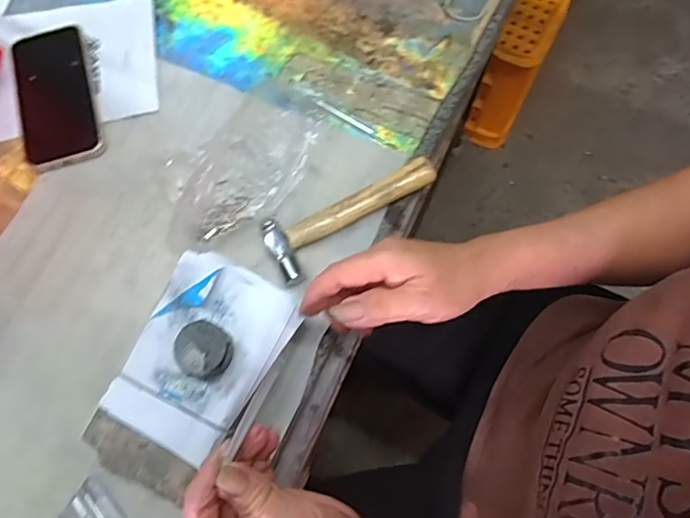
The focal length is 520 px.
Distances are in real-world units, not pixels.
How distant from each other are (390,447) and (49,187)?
0.663 m

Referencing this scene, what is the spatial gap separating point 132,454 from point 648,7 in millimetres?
1287

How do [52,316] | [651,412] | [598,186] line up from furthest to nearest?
[598,186] > [52,316] > [651,412]

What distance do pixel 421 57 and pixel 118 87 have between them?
0.291m

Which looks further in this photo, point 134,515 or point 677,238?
point 134,515

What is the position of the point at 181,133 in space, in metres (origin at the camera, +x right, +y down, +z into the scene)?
(-0.150, -0.115, 0.479)

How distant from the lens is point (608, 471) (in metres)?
0.272

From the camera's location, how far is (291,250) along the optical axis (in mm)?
439

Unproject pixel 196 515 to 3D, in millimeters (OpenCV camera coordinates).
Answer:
(-74, 129, 263)

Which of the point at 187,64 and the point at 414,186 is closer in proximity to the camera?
the point at 414,186

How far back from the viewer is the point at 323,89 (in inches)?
19.58

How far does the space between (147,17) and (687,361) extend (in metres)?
0.538

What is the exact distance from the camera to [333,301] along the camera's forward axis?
13.83 inches

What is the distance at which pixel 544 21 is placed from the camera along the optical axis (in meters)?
0.848

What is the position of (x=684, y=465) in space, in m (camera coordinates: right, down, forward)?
(0.157, 0.096, 0.242)

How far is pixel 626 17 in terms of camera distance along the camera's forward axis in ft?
3.649

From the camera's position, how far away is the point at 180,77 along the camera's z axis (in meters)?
0.499

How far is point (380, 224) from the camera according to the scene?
451 millimetres

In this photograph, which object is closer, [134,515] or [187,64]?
[134,515]

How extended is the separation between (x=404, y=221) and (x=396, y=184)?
0.121 feet

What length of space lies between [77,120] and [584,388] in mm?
475

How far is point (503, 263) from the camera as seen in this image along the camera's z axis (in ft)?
1.089

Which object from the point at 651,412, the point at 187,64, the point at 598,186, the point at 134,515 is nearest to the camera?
the point at 651,412
